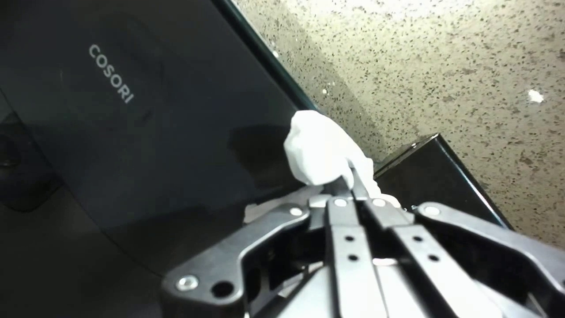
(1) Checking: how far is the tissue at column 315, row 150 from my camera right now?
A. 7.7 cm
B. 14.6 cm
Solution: B. 14.6 cm
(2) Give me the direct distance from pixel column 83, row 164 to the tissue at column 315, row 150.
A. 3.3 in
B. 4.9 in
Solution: B. 4.9 in
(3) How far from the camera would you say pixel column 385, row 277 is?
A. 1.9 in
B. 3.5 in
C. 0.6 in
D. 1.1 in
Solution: B. 3.5 in
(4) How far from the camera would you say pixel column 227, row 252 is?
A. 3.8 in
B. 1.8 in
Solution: A. 3.8 in
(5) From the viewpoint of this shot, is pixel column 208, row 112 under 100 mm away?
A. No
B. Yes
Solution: A. No
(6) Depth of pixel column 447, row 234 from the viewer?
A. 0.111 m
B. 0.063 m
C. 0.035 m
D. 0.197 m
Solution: A. 0.111 m
